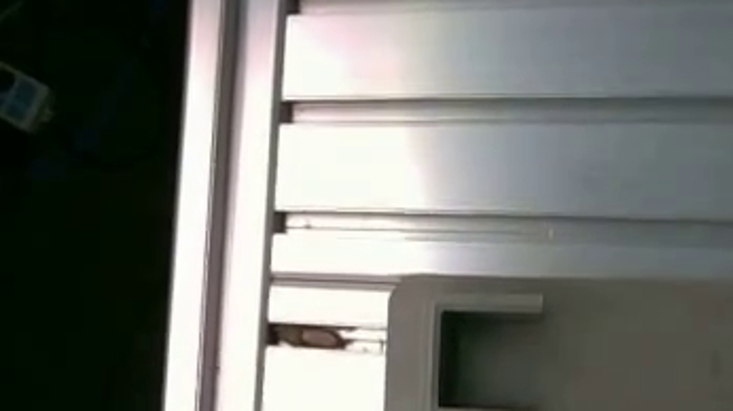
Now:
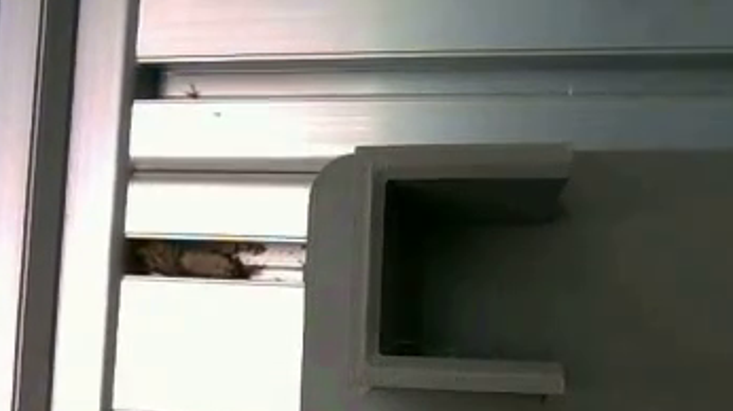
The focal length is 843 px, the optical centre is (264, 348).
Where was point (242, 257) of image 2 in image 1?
[341, 333]
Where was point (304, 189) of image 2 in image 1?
[383, 294]
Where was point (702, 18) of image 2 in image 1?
[629, 195]
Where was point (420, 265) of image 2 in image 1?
[457, 346]
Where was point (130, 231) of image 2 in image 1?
[271, 319]
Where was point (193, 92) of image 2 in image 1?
[308, 224]
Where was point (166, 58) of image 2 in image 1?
[292, 208]
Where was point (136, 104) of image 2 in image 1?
[274, 237]
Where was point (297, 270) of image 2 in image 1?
[377, 342]
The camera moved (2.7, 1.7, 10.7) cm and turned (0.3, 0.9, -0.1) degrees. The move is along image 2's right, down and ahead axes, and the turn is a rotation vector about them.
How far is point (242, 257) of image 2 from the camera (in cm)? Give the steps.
Same point in image 1: (341, 333)
Lens distortion: small
Without the rotation = (341, 333) rotated by (-0.3, -0.9, 0.1) degrees = (328, 338)
Parallax in x = 328 - 242 = 86 px
Pixels from centre = 328 - 264 = 64 px
Depth = (focal length · move right - pixels from centre · move ahead) / parallax = (843 · 2.7 - 64 · 10.7) / 86 = (2276.1 - 684.8) / 86 = 1591.3 / 86 = 18.5 cm
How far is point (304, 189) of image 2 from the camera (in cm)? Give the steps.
Same point in image 1: (383, 294)
Lens distortion: small
Without the rotation = (383, 294) rotated by (-0.3, -0.9, 0.1) degrees = (370, 299)
Parallax in y = 299 - 189 = 110 px
Pixels from centre = 299 - 348 = -49 px
Depth = (focal length · move down - pixels from centre · move ahead) / parallax = (843 · 1.7 - (-49) · 10.7) / 110 = (1433.1 - (-524.3)) / 110 = 1957.4 / 110 = 17.8 cm
